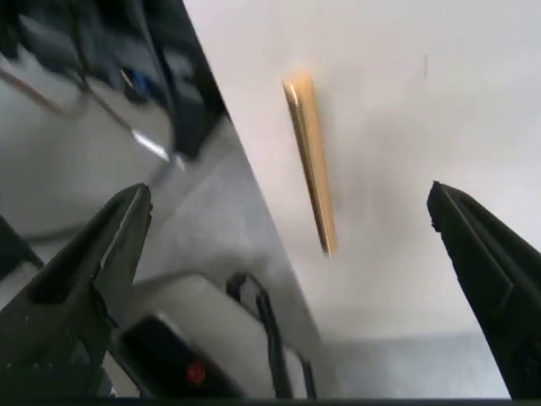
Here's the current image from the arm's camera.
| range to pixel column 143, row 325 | 72.5 centimeters |
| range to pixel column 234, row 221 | 94.9 centimeters |
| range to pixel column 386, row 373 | 67.9 centimeters |
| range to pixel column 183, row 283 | 78.6 centimeters |
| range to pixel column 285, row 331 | 77.6 centimeters |
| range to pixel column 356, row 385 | 68.3 centimeters |
